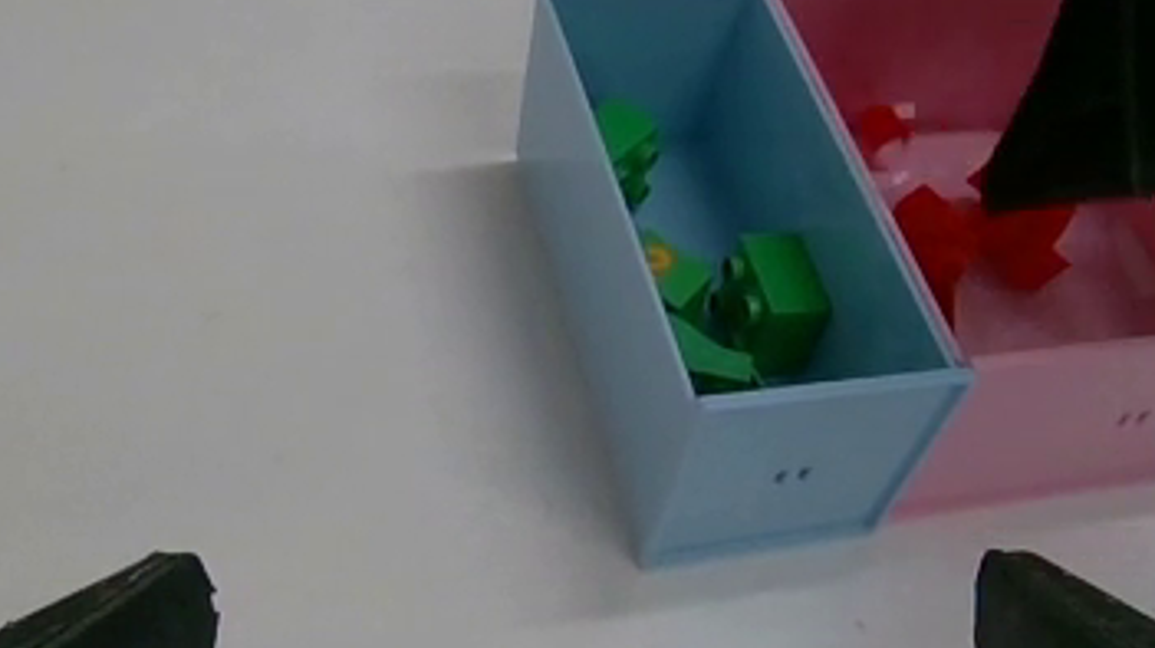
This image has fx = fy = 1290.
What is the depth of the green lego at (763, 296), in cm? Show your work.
Actual span ≈ 3.4 cm
Endpoints: (724, 277), (824, 327)
Span in the image = √((824 - 724)² + (327 - 277)²) = 112 px
Distance from the camera = focal length · actual span / span in the image = 1290 · 3.4 / 112 = 39.2 cm
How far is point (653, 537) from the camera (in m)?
0.34
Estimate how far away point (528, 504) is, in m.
0.36
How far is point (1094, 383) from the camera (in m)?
0.35
